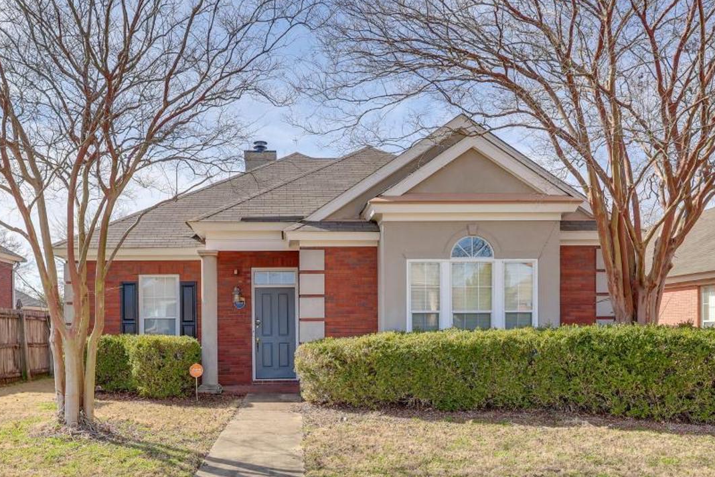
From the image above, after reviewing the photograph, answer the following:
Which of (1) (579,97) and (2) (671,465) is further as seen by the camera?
(1) (579,97)

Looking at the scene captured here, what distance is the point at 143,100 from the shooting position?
859 cm

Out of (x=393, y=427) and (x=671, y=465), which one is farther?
(x=393, y=427)

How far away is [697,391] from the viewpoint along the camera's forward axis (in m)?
9.15

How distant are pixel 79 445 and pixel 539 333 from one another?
22.8 feet

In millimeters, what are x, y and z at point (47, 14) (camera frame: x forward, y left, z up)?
(7753, 4156, 2973)

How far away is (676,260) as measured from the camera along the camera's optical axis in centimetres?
2067

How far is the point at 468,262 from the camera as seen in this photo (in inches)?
446

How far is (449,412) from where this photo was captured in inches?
364

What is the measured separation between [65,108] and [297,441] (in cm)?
566

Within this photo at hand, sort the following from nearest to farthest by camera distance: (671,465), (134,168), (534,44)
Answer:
(671,465)
(134,168)
(534,44)

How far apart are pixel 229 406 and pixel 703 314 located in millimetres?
14930

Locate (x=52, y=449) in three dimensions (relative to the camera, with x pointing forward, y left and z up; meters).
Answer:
(6.51, 3.62, -2.50)

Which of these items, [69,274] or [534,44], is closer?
[69,274]

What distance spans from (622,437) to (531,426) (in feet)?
3.75

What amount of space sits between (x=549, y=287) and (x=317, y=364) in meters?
4.76

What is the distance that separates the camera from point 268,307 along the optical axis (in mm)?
12799

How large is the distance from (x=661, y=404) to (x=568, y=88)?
562 centimetres

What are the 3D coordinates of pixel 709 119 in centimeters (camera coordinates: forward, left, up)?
(1066, -586, 195)

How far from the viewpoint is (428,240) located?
11.2 m

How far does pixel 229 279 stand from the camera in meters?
12.8

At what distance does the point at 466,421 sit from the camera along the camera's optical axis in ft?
28.6

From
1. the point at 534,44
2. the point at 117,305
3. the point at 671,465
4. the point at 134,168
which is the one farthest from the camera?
the point at 117,305
